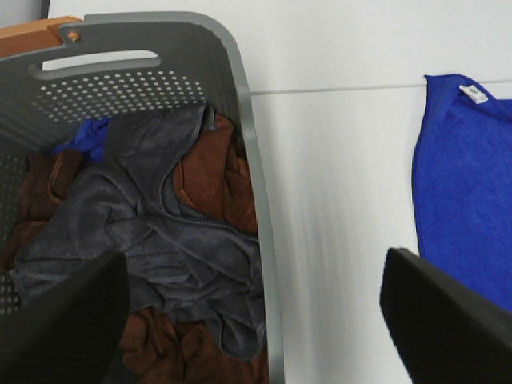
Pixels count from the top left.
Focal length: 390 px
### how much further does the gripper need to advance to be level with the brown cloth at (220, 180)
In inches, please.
Looks like 11.0 inches.

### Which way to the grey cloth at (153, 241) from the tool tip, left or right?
Left!

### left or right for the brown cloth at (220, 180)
Left, that's it.

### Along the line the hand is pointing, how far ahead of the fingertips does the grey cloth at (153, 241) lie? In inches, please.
It's 9.9 inches.

